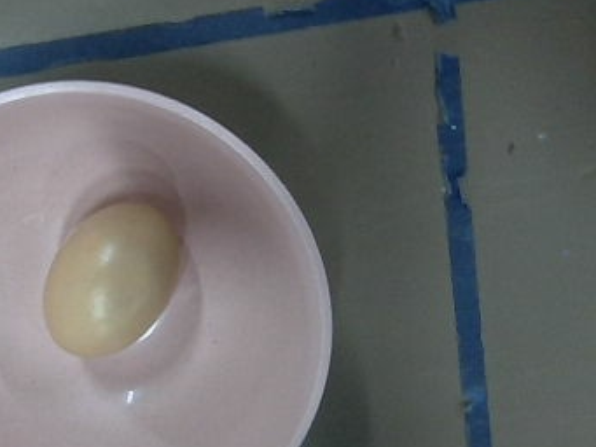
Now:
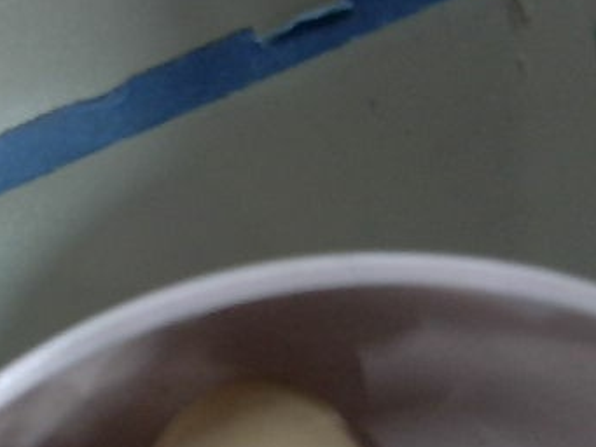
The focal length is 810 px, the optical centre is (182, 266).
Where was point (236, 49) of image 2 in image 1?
[252, 17]
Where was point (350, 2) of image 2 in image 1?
[314, 7]
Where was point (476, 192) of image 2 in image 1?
[355, 122]
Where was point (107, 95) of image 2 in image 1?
[182, 23]
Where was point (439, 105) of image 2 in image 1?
[347, 72]
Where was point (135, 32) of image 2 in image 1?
out of view
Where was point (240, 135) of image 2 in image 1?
[243, 60]
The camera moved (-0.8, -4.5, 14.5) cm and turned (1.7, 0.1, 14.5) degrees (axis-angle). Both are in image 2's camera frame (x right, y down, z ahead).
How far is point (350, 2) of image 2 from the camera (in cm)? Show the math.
In image 1: (314, 7)
Lens distortion: small
Corrected for the turn = (314, 7) rotated by (-1.7, -0.1, -14.5) degrees = (246, 9)
Shift in x = 246 − 350 = -104 px
Pixels from centre = 246 − 182 = 64 px
Depth = (focal length × move right − pixels from centre × move ahead) / shift = (810 × (-0.8) − 64 × 14.5) / (-104) = (-648 − 928) / (-104) = -1576 / (-104) = 15.2 cm
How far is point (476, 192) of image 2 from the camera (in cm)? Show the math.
In image 1: (355, 122)
Lens distortion: small
Corrected for the turn = (355, 122) rotated by (-1.7, -0.1, -14.5) degrees = (314, 108)
Shift in x = 314 − 476 = -162 px
Pixels from centre = 314 − 182 = 132 px
Depth = (focal length × move right − pixels from centre × move ahead) / shift = (810 × (-0.8) − 132 × 14.5) / (-162) = (-648 − 1914) / (-162) = -2562 / (-162) = 15.8 cm
